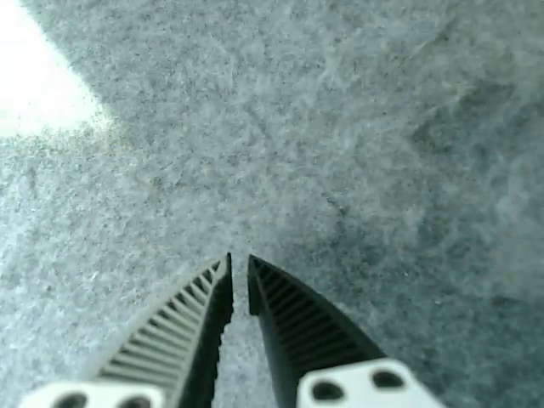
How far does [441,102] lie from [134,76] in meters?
0.134

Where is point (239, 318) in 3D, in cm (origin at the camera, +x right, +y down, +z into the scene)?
(-1.2, 4.2, 14.4)

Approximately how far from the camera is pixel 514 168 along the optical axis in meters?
0.136

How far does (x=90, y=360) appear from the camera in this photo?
15.2 cm

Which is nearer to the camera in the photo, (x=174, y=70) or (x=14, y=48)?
(x=174, y=70)

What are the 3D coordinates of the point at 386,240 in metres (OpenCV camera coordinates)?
(0.042, 0.012, 0.139)

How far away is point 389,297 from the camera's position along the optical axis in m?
0.135

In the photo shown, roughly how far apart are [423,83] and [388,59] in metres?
0.018

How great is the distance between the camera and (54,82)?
189 millimetres

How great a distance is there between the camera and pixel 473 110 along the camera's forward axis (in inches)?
5.64

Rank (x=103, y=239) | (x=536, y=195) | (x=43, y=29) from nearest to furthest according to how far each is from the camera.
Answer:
(x=536, y=195)
(x=103, y=239)
(x=43, y=29)

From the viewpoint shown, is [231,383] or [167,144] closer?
[231,383]

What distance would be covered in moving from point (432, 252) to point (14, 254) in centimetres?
17.5

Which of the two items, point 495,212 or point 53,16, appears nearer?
point 495,212

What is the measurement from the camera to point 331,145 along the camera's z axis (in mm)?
152

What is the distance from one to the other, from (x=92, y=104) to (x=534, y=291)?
195 millimetres

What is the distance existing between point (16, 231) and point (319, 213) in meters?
0.137

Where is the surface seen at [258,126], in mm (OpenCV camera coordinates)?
(-5, -33, 160)

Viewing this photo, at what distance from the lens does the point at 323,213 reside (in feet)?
0.480

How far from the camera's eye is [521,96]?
141 mm

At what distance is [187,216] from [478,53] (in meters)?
0.131

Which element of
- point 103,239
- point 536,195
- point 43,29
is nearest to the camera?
point 536,195

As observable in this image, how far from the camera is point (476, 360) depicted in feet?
0.411
